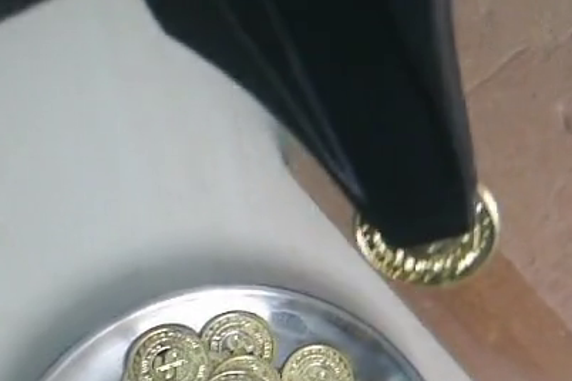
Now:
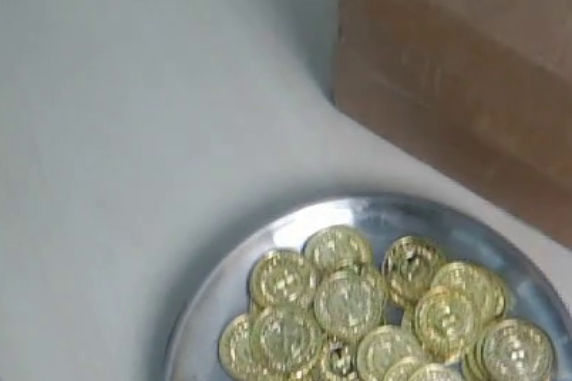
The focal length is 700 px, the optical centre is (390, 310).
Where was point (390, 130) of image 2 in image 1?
[337, 215]
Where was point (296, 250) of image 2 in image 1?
[193, 331]
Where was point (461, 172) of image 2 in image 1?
[398, 285]
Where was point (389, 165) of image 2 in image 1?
[325, 250]
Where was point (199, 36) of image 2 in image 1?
[152, 32]
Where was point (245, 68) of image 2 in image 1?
[196, 89]
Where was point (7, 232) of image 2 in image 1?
out of view
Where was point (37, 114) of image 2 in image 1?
out of view
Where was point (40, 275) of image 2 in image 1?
out of view
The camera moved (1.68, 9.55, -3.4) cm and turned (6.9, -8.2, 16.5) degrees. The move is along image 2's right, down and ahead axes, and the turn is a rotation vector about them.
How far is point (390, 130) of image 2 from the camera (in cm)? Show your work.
Same point in image 1: (337, 215)
Lens distortion: small
Without the rotation = (337, 215) rotated by (-6.9, 8.2, -16.5) degrees = (424, 303)
Disparity in y = 303 - 130 = 173 px
Pixels from centre = 303 - 310 = -7 px
Depth = (focal length * move down - pixels from centre * move ahead) / disparity = (700 * 9.55 - (-7) * (-3.4)) / 173 = (6685 - 23.8) / 173 = 6661.2 / 173 = 38.5 cm
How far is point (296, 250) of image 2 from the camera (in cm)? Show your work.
Same point in image 1: (193, 331)
Lens distortion: small
Without the rotation = (193, 331) rotated by (-6.9, 8.2, -16.5) degrees = (320, 454)
Disparity in y = 454 - 250 = 204 px
Pixels from centre = 454 - 310 = 144 px
Depth = (focal length * move down - pixels from centre * move ahead) / disparity = (700 * 9.55 - 144 * (-3.4)) / 204 = (6685 - (-489.6)) / 204 = 7174.6 / 204 = 35.2 cm
